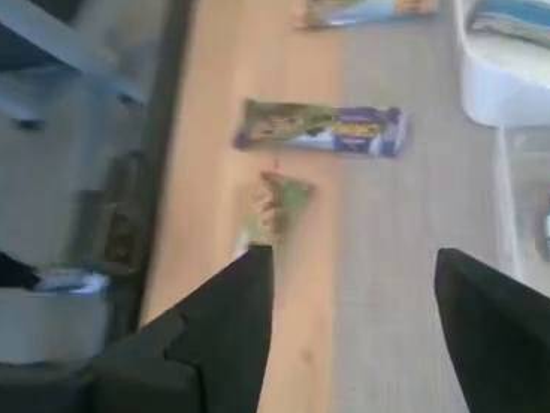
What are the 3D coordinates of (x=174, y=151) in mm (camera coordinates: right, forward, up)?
(-82, 403, 45)

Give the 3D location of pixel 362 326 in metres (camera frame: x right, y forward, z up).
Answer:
(0.058, 0.314, -0.078)

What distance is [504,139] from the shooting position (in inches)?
13.08

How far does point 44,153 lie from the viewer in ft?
4.739

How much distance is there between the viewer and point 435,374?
293 millimetres

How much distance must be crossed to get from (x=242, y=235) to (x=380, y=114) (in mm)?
135

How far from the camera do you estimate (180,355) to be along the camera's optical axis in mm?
63

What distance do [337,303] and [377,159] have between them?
0.358 ft

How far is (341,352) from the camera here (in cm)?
31.2

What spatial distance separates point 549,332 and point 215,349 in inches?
1.86

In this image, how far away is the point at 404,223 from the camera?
13.05 inches

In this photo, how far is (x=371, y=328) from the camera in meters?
0.312

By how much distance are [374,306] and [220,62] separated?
249 mm

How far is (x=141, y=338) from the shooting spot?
0.068 m

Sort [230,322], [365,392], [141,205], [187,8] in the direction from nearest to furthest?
[230,322] < [365,392] < [141,205] < [187,8]

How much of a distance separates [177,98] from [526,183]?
288 millimetres

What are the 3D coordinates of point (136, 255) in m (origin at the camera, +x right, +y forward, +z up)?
(-0.101, 0.365, -0.036)

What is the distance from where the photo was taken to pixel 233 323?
0.258 ft

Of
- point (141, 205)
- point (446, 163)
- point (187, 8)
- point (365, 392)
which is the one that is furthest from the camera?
point (187, 8)

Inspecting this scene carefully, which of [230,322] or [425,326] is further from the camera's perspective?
[425,326]

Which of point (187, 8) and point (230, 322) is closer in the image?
point (230, 322)

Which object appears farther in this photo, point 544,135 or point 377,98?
point 377,98

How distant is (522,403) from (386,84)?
334 mm
